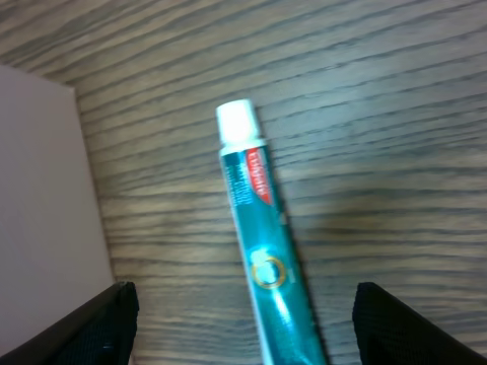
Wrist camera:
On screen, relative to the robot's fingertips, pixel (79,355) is lower.
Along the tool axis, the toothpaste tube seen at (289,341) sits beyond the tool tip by 0.032 meters.
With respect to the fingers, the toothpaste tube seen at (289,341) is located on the right.
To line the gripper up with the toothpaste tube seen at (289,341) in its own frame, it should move 0.022 meters to the right and 0.055 meters down.
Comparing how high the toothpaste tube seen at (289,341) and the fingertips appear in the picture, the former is lower.
